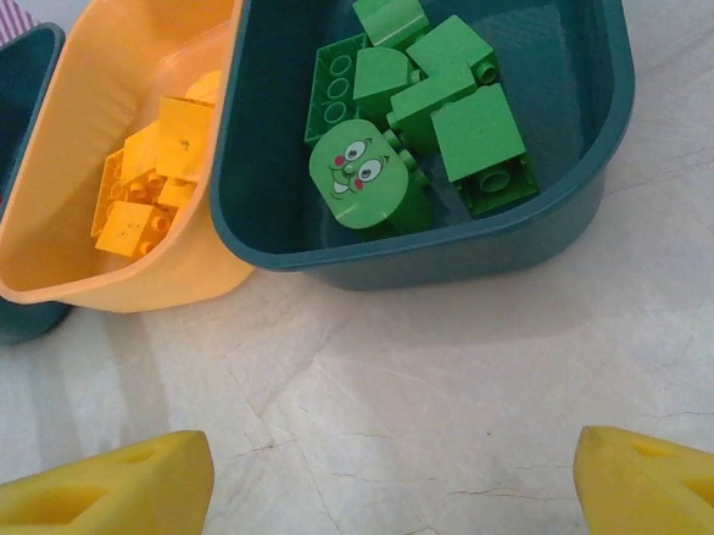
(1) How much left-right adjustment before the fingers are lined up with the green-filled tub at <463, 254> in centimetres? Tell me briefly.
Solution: Looks like 2.6 centimeters right.
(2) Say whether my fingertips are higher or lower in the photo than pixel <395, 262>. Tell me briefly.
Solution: In the photo, the fingertips appear lower than pixel <395, 262>.
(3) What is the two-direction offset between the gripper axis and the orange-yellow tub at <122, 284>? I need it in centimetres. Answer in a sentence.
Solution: It's 12.4 centimeters left and 3.0 centimeters down in the gripper's frame.
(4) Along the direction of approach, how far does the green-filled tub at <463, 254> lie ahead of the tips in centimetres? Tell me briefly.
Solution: About 8.4 centimeters, forward only.
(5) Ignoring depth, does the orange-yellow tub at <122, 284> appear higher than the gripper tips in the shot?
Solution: Yes.
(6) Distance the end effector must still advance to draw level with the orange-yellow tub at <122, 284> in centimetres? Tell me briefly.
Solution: Around 12.8 centimeters forward.
